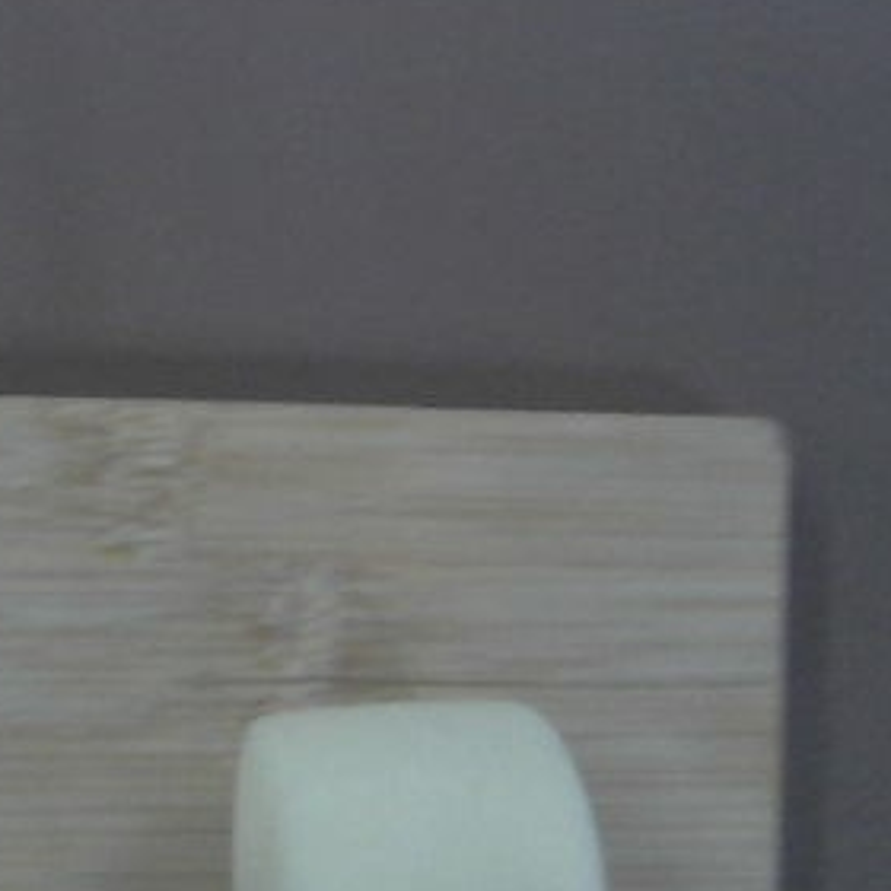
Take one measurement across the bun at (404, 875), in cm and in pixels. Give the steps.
Physical size ≈ 3.6 cm
Edge pixels: (233, 875), (606, 875)
Size in pixels = 606 - 233 = 373 px
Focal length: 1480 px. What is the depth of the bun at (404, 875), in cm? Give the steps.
Distance = focal length × physical size / size in pixels = 1480 × 3.6 / 373 = 14.3 cm
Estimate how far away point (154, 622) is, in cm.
18.3
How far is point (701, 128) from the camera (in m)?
0.214
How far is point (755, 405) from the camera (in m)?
0.211
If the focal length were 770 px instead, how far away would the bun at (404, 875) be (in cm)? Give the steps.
Distance = focal length × physical size / size in pixels = 770 × 3.6 / 373 = 7.4 cm
